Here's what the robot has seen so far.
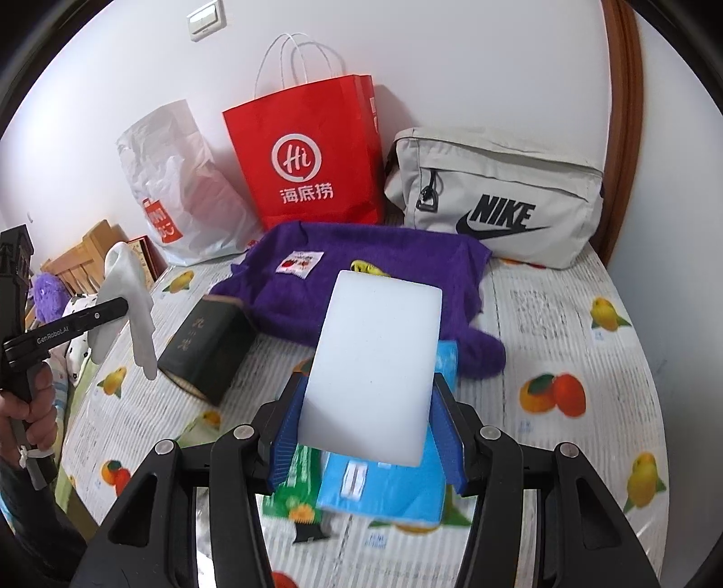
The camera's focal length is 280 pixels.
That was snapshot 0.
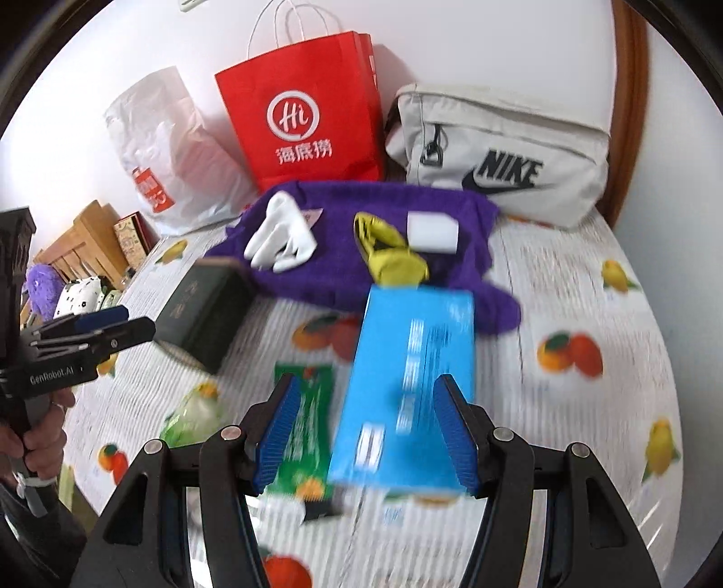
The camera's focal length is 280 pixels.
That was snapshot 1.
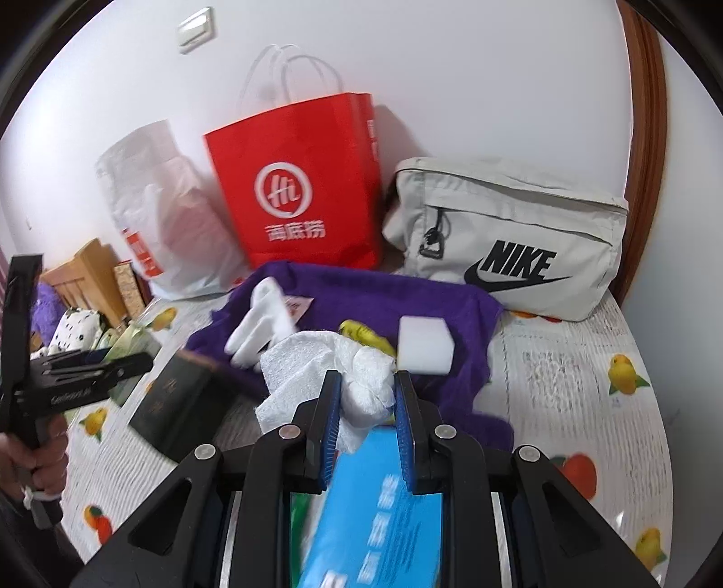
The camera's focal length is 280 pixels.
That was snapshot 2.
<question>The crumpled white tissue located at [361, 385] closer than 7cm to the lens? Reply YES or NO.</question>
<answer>NO.</answer>
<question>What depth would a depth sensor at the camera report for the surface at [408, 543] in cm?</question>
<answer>12.7</answer>
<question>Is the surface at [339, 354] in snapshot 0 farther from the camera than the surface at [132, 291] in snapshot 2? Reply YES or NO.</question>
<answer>NO.</answer>
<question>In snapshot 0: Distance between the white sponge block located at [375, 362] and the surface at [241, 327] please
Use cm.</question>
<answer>25.1</answer>
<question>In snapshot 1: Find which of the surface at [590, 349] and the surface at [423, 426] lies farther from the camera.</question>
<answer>surface at [590, 349]</answer>
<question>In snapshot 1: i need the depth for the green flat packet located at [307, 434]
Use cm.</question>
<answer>20.7</answer>
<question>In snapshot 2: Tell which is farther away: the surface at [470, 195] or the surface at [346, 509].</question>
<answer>surface at [470, 195]</answer>
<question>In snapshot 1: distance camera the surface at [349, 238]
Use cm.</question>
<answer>36.3</answer>
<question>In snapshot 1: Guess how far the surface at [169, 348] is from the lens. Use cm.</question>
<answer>23.6</answer>
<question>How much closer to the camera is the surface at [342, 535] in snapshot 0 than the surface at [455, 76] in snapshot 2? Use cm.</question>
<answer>12.0</answer>
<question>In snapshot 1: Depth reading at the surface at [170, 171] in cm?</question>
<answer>32.4</answer>
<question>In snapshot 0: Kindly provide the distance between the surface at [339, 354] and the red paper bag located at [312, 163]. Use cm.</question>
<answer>37.5</answer>
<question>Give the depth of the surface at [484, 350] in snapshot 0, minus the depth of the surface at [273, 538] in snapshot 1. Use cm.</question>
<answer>10.1</answer>
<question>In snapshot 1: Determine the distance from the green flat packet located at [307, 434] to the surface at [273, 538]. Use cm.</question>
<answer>10.3</answer>
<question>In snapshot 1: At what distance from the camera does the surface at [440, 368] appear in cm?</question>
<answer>17.9</answer>
